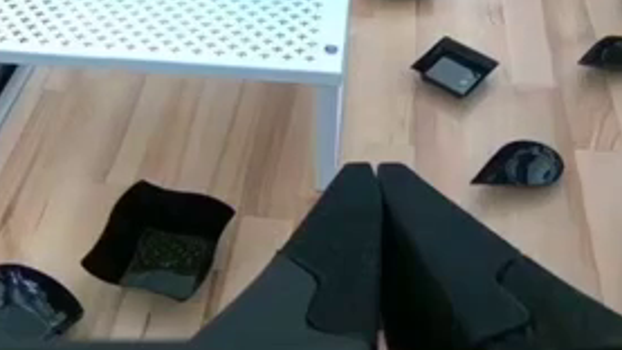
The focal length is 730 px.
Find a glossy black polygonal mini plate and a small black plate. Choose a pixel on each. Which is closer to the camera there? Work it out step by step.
Glossy black polygonal mini plate: pixel (10, 304), depth ≈ 48.4 cm
Small black plate: pixel (454, 68), depth ≈ 70.0 cm
Comparison: 48.4 < 70.0
Answer: glossy black polygonal mini plate
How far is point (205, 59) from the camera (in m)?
0.515
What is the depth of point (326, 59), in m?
0.515
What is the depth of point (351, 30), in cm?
75.9
